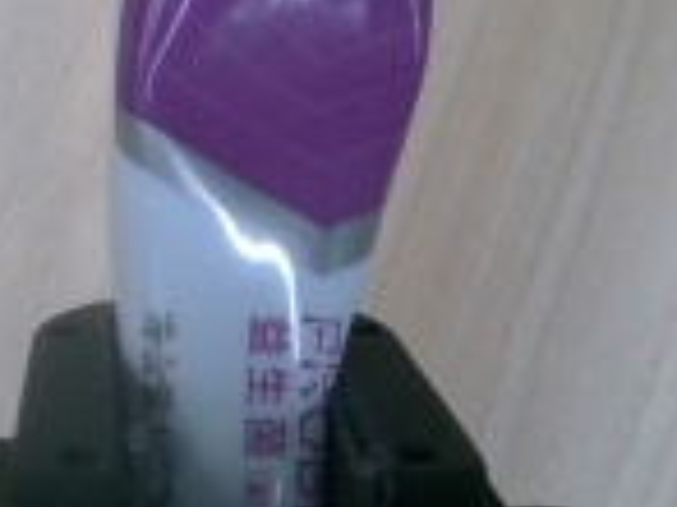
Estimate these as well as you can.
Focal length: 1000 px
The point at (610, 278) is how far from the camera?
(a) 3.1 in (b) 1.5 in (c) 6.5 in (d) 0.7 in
(c) 6.5 in

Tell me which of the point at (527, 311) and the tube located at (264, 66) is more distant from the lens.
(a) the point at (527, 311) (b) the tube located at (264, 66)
(a) the point at (527, 311)

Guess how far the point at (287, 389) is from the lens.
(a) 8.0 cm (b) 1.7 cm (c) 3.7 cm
(a) 8.0 cm

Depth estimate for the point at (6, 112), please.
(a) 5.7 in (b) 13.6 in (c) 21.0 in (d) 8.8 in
(a) 5.7 in

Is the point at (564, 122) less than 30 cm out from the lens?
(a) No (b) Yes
(b) Yes

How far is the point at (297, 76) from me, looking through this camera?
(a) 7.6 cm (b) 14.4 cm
(a) 7.6 cm

